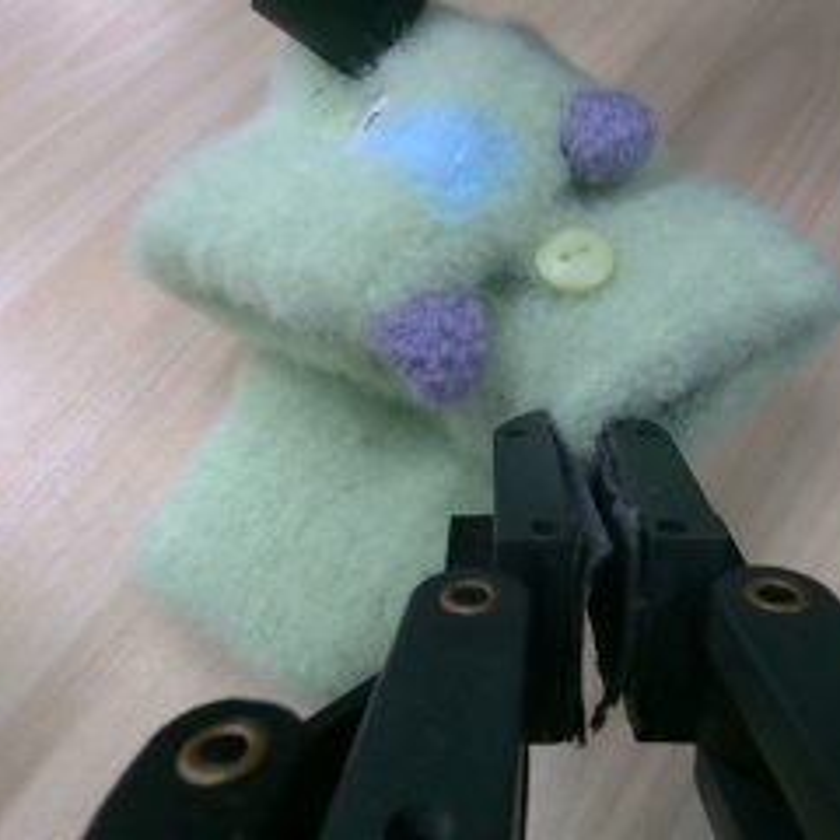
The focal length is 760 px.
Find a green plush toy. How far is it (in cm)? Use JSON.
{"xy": [470, 267], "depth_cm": 11.2}
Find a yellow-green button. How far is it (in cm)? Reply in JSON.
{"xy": [572, 257], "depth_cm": 11.4}
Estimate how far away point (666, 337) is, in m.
0.098
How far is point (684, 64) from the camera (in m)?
0.191
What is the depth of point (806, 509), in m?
0.129
